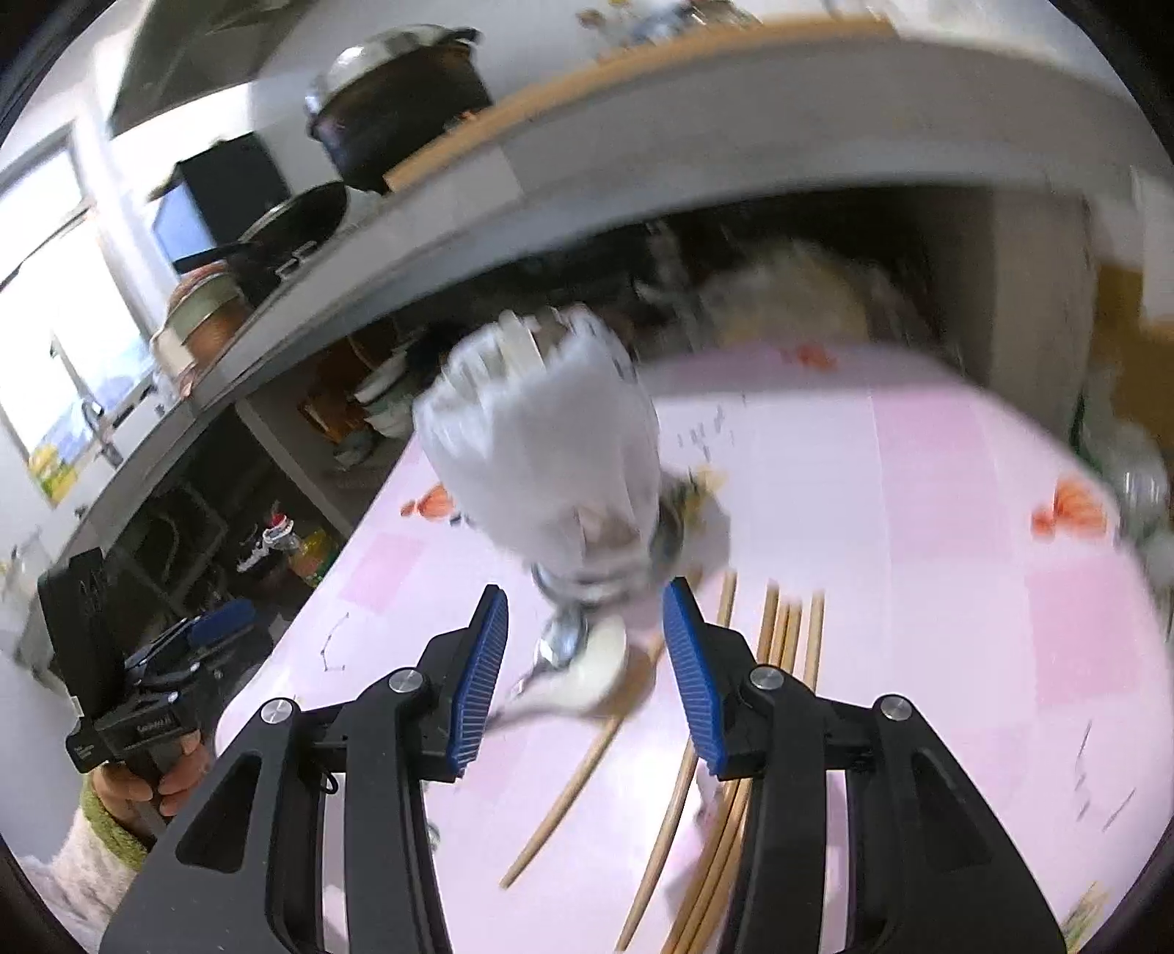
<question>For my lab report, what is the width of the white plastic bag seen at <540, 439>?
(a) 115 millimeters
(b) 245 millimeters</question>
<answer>a</answer>
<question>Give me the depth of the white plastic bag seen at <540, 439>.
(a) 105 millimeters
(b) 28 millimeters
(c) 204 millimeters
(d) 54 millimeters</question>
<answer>c</answer>
